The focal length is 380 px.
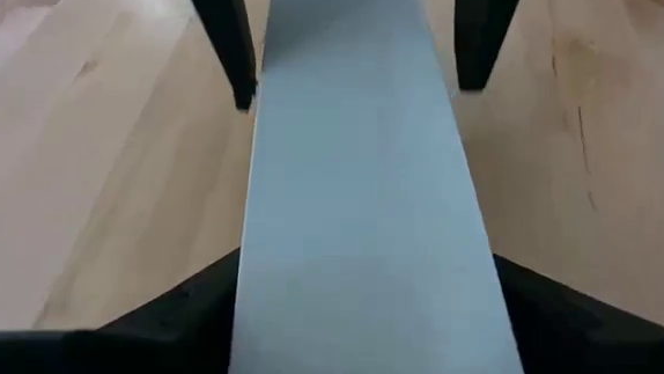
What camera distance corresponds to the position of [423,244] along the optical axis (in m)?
0.090

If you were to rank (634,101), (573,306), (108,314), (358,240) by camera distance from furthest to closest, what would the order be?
(634,101)
(108,314)
(358,240)
(573,306)

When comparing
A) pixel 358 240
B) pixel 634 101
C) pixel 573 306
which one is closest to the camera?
pixel 573 306

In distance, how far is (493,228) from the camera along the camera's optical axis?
0.155 m

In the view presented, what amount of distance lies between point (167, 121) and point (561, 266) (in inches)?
7.79

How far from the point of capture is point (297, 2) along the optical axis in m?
0.138

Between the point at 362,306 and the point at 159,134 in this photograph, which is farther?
the point at 159,134

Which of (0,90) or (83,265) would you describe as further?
(0,90)

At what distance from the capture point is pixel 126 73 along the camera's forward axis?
22.4 centimetres

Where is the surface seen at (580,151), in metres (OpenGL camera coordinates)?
(0.116, 0.017, -0.175)

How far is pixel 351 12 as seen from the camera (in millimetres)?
138

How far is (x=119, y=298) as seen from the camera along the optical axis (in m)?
0.140

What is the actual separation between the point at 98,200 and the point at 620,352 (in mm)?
195

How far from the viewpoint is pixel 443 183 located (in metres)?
0.098

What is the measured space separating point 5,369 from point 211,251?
0.403 feet

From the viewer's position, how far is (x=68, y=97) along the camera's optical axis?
21.5 centimetres

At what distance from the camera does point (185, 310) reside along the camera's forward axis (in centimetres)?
6.3

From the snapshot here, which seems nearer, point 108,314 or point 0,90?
point 108,314

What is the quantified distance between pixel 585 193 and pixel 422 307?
4.90 inches

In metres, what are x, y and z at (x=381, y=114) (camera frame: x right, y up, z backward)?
(0.015, 0.022, -0.113)

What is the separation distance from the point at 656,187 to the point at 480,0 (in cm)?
11.4

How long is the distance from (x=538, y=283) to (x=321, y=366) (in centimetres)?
4.7

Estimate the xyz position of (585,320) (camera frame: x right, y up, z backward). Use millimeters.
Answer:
(42, -22, -62)
